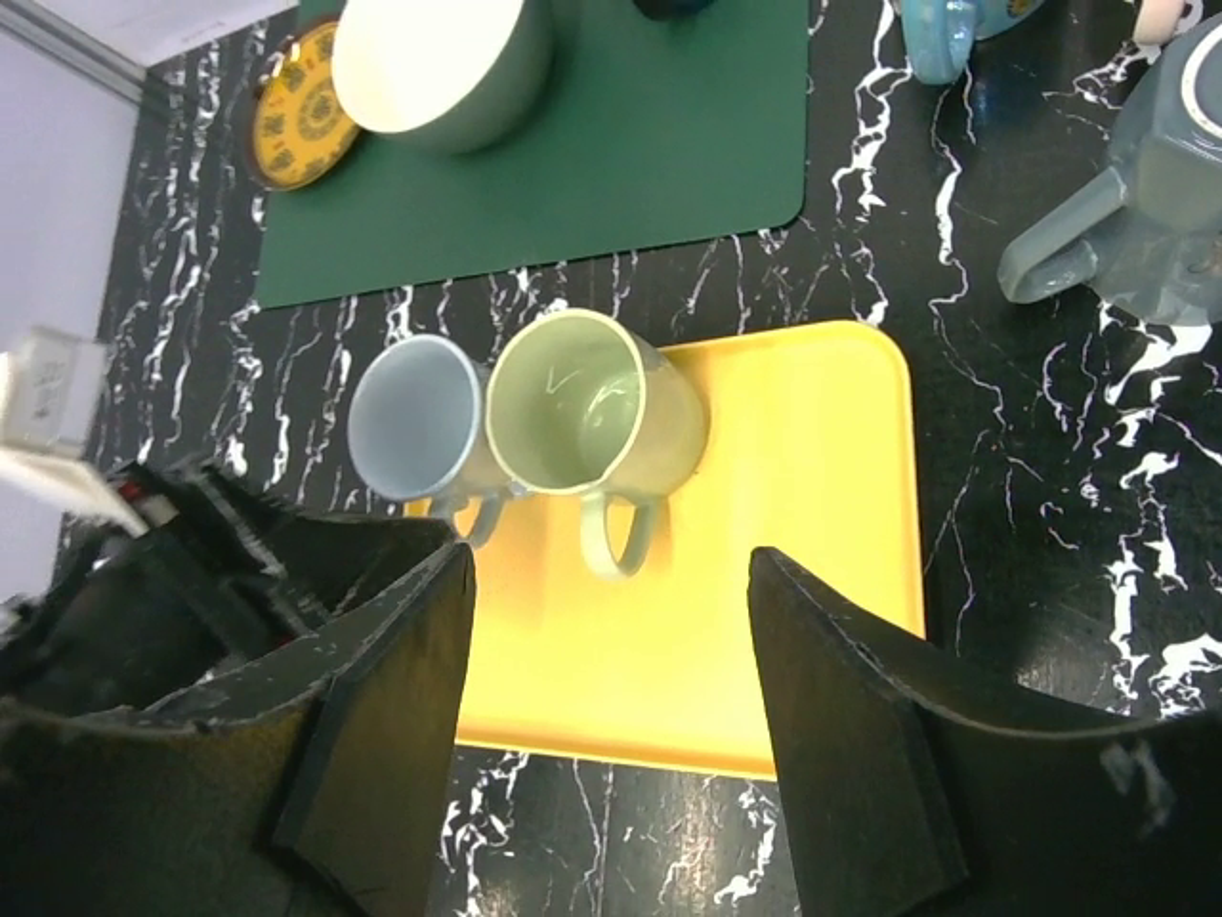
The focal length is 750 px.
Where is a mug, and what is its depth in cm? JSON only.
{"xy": [596, 419], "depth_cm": 42.9}
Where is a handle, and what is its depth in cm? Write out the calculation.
Position in the image: (1051, 258)
Endpoints: (1005, 295), (1126, 202)
Size in the image = √((1126 − 1005)² + (295 − 202)²) = 153 px
True size ≈ 5.7 cm
Distance = focal length × true size ÷ size in the image = 750 × 5.7 ÷ 153 = 27.9 cm
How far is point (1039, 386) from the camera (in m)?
0.337
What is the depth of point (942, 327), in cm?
36.1
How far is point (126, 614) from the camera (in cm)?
25.9
